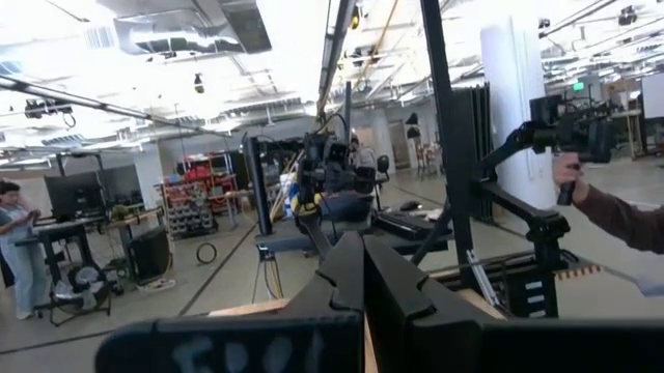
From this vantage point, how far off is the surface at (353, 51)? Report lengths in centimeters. 477.8 centimeters
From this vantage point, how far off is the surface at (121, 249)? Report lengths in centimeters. 420.6 centimeters
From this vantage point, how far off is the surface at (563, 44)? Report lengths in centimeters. 453.9 centimeters
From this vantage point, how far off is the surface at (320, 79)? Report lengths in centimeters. 491.3 centimeters
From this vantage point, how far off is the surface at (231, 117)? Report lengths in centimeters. 504.4 centimeters
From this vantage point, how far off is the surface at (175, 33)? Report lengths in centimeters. 344.1 centimeters
